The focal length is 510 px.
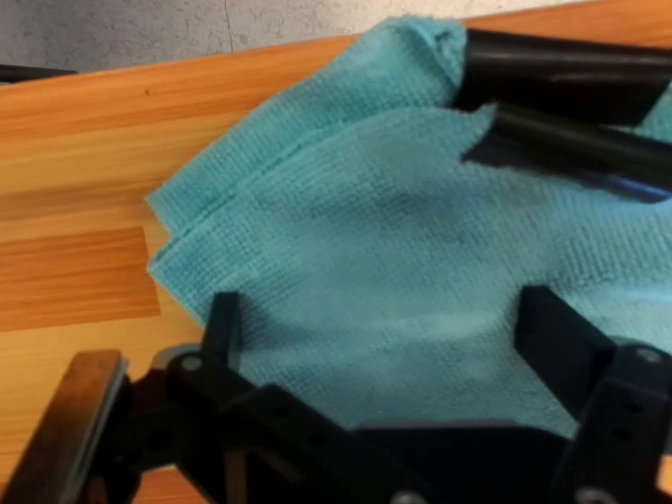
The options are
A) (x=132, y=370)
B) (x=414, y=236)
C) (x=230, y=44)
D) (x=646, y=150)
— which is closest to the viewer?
(x=646, y=150)

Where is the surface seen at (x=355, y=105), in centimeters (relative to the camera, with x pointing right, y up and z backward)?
(0.5, 4.0, -14.0)

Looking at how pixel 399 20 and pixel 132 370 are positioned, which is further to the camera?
pixel 132 370

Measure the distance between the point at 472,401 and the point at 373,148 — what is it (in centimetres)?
8.7

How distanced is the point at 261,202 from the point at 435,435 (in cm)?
7.9

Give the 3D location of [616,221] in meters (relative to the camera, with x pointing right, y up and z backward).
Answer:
(0.075, 0.008, -0.145)

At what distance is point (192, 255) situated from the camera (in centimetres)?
14.8

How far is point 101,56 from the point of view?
0.676 meters

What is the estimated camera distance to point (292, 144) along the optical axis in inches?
5.64

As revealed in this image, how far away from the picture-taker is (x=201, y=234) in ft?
0.481

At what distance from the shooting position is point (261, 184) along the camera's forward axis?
5.63 inches

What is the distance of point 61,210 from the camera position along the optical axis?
0.154 meters

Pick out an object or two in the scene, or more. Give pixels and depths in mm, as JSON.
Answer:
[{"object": "blue towel", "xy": [379, 209], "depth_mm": 146}]

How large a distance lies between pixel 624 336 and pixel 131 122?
0.157 metres

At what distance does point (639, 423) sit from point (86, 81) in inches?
6.12

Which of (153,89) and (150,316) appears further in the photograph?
(150,316)

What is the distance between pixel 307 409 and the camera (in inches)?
3.57

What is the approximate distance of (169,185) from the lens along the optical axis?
0.475 ft
